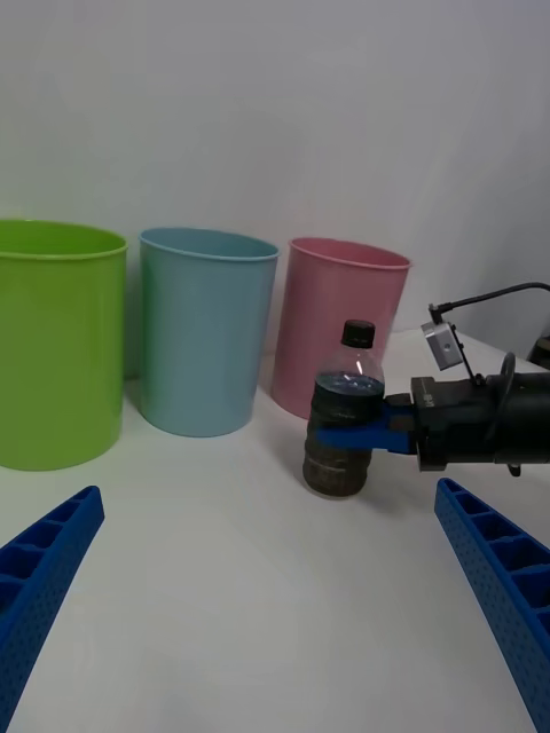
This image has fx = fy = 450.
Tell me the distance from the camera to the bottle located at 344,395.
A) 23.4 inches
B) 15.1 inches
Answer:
B) 15.1 inches
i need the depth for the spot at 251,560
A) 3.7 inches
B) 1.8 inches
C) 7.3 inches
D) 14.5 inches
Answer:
D) 14.5 inches
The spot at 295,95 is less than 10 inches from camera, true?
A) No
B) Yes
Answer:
A) No
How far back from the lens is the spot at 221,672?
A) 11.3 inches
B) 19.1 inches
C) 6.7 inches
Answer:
A) 11.3 inches
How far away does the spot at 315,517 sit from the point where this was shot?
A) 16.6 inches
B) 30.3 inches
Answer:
A) 16.6 inches
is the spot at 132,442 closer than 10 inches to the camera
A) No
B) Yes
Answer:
A) No
